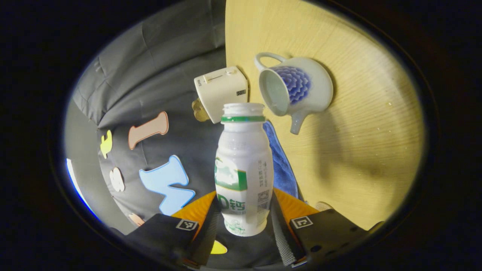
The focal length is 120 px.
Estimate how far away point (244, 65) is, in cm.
35.0
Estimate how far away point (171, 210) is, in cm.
44.0
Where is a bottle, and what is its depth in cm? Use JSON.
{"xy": [243, 165], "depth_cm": 8.6}
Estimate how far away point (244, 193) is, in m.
0.09
